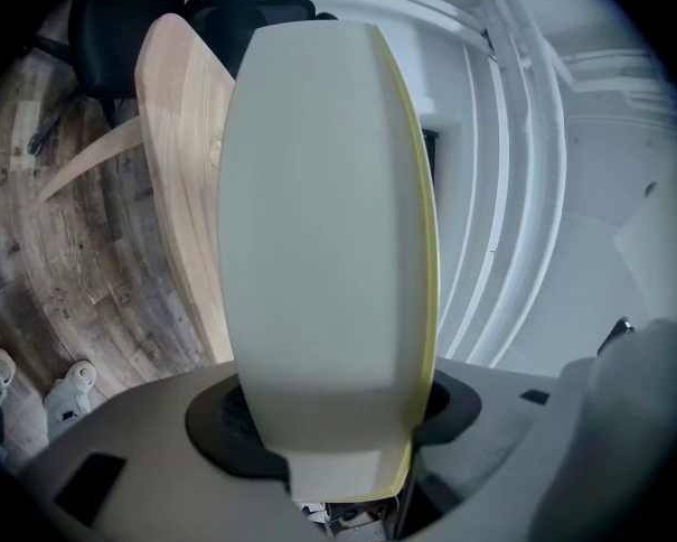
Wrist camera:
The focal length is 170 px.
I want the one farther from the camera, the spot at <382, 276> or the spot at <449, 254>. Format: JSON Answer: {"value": "spot at <449, 254>"}
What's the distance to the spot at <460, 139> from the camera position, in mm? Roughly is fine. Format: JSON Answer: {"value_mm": 761}
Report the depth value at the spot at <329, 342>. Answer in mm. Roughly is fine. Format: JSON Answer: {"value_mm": 56}
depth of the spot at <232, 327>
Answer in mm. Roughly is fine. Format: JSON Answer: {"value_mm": 55}
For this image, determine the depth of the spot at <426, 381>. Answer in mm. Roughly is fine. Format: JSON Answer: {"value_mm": 58}
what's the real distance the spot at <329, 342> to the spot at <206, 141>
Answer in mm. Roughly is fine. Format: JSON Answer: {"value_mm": 331}
